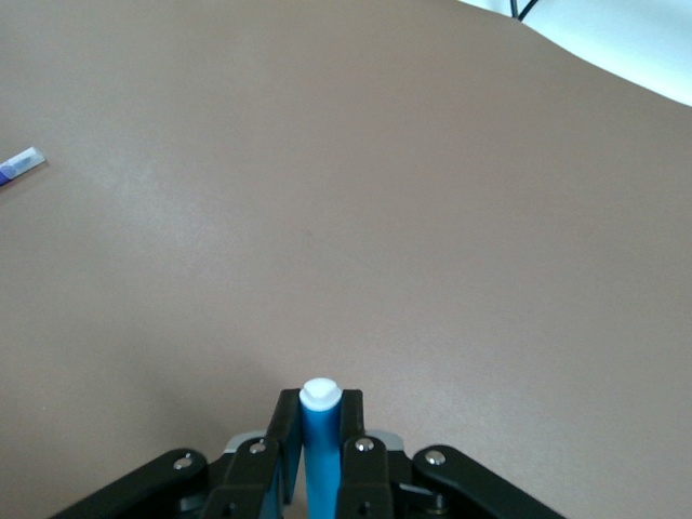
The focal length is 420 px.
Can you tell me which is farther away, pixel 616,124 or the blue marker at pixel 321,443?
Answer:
Pixel 616,124 is further away.
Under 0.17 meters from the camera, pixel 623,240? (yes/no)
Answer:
No
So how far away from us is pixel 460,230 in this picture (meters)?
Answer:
0.357 meters from the camera.
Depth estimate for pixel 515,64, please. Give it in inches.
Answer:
16.6 inches, roughly.
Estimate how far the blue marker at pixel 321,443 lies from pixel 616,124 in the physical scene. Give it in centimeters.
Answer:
Around 40.4 centimeters.
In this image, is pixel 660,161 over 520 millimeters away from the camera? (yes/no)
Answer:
No
